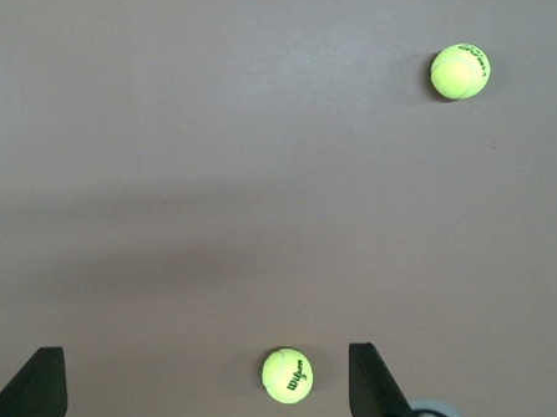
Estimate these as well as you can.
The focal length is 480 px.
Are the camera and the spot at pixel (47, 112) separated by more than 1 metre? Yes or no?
no
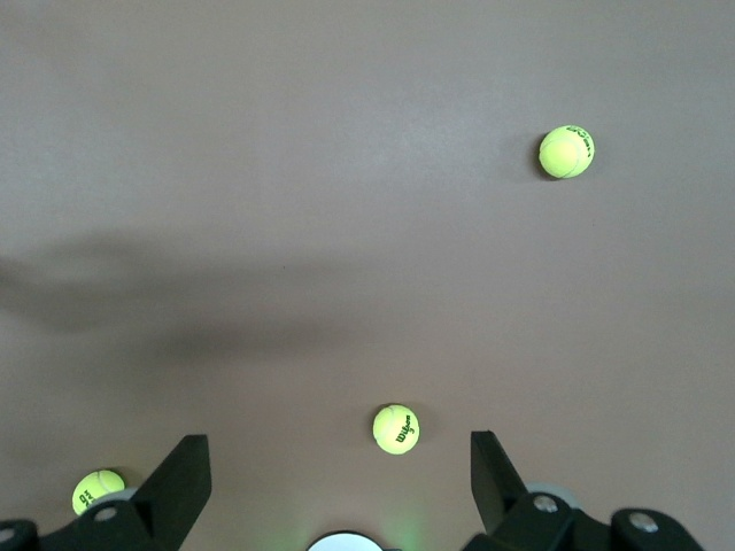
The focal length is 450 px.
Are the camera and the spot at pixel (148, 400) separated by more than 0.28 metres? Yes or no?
yes
